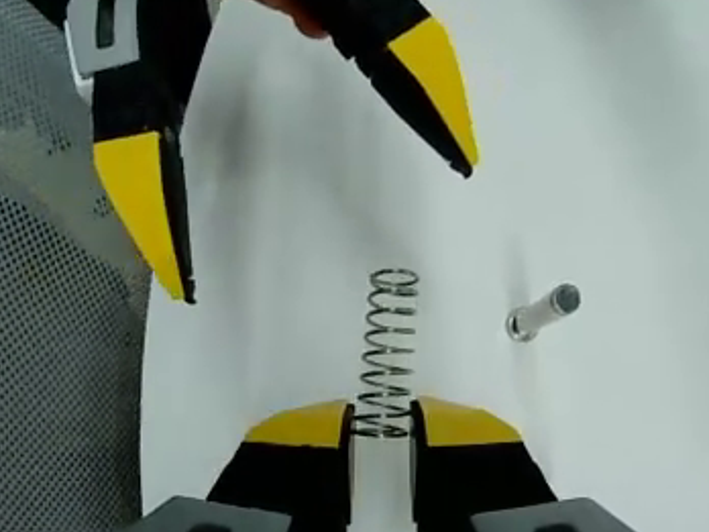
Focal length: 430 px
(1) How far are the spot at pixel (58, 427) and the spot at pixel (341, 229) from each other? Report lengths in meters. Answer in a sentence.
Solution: That's roughly 0.199 meters.
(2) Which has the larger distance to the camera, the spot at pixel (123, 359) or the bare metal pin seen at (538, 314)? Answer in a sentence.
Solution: The spot at pixel (123, 359) is the more distant one.
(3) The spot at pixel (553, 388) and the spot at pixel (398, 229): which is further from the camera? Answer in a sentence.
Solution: The spot at pixel (398, 229) lies farther out.
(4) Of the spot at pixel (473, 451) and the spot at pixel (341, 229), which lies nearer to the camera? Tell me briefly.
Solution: The spot at pixel (473, 451), it seems.
